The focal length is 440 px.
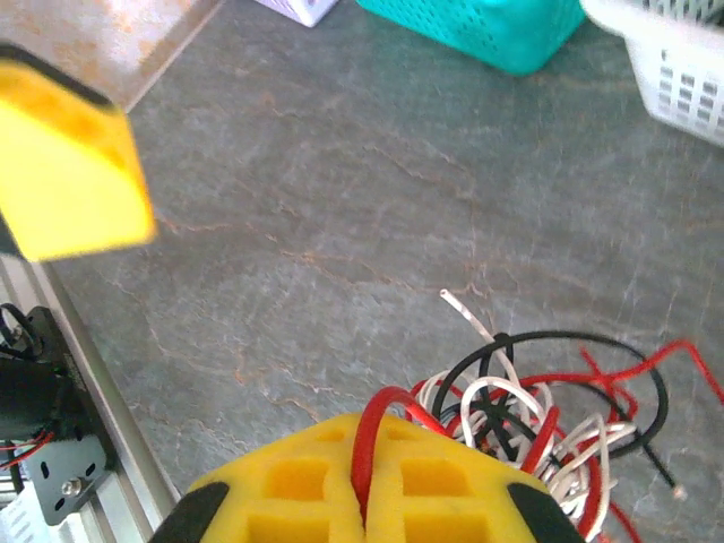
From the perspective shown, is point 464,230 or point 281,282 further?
point 281,282

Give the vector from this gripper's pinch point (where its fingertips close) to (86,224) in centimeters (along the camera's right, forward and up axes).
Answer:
(-7.4, 2.2, 4.7)

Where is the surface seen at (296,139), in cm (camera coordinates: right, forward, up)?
(-6.0, 38.3, 11.1)

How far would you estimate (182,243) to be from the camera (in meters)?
0.393

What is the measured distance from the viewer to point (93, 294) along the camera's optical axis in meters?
0.416

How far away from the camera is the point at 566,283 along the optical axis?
259 mm

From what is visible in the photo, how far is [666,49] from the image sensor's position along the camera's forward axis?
178mm

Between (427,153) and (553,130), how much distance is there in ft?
0.287

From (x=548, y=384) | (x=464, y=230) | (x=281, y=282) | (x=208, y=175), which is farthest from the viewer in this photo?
(x=208, y=175)

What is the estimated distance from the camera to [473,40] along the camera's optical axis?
301 millimetres

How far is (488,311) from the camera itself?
0.271 metres

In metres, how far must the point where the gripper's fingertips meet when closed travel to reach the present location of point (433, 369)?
0.185

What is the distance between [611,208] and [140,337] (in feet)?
1.209

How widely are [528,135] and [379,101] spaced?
127 millimetres

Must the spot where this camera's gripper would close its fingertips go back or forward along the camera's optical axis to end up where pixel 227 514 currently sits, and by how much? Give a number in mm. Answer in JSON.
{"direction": "back", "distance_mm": 37}

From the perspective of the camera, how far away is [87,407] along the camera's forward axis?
1.179 feet

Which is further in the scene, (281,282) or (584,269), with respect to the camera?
(281,282)

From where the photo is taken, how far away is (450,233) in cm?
29.8

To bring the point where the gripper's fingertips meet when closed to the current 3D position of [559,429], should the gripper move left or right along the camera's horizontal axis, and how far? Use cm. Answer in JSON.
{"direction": "right", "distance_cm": 10.1}

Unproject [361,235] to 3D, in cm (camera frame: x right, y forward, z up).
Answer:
(-0.4, 32.5, 2.3)

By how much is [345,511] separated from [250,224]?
334mm

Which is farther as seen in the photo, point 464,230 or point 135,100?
point 135,100

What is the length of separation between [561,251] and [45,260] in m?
0.500

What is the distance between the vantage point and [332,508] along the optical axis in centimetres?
5.8

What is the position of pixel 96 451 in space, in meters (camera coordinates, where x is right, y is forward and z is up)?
(-0.209, 0.338, -0.142)

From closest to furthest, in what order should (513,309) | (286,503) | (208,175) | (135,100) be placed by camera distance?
(286,503), (513,309), (208,175), (135,100)

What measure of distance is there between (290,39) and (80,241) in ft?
1.260
